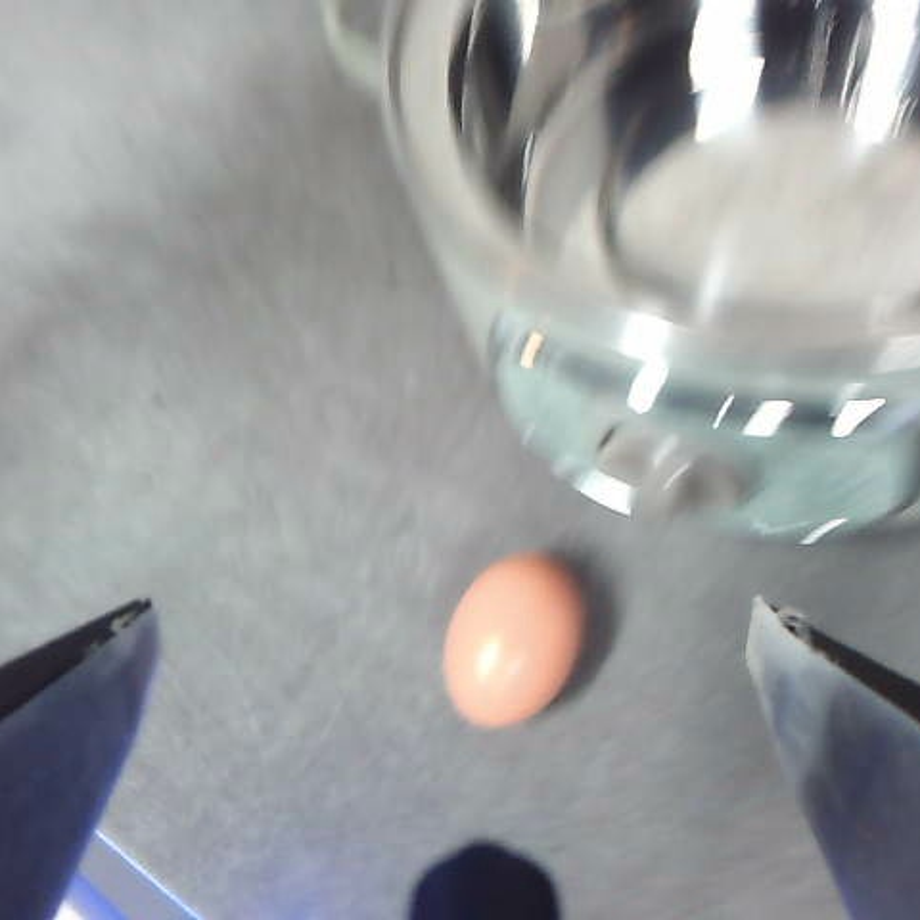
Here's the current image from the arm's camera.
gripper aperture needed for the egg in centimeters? 4.6
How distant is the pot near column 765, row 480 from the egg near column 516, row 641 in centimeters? 9.5
